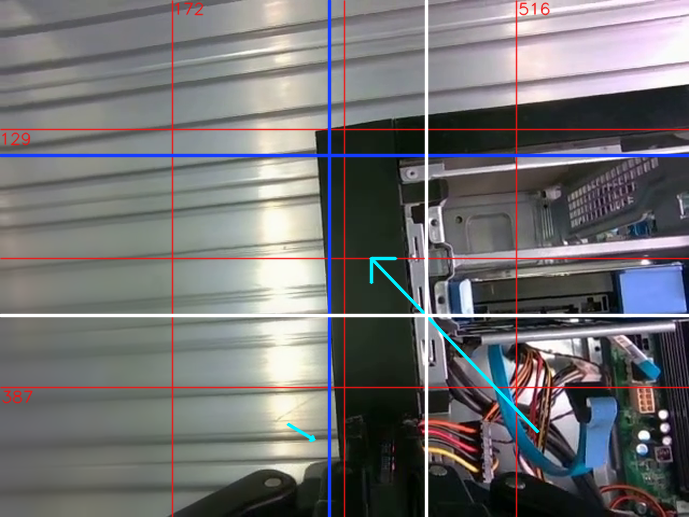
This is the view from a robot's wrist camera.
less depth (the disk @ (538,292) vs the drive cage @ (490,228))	The disk.
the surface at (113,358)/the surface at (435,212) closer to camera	The surface at (435,212).
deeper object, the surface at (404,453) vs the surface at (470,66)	The surface at (470,66).
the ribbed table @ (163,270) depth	38.8 cm.
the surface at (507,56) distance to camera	36.5 cm.
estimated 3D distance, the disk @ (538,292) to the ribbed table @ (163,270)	31.9 cm.
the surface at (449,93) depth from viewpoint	36.8 cm.
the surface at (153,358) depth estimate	38.2 cm.
